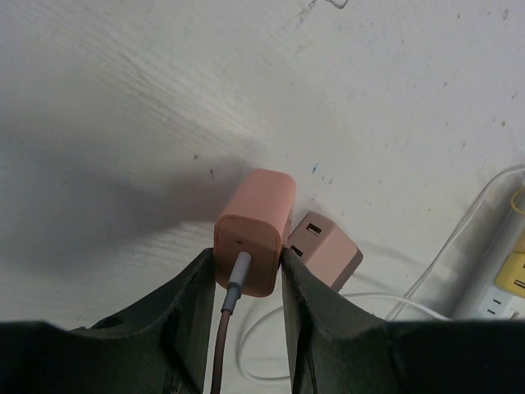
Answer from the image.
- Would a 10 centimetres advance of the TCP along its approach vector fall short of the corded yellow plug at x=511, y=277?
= No
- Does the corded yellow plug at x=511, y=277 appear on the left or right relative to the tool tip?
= right
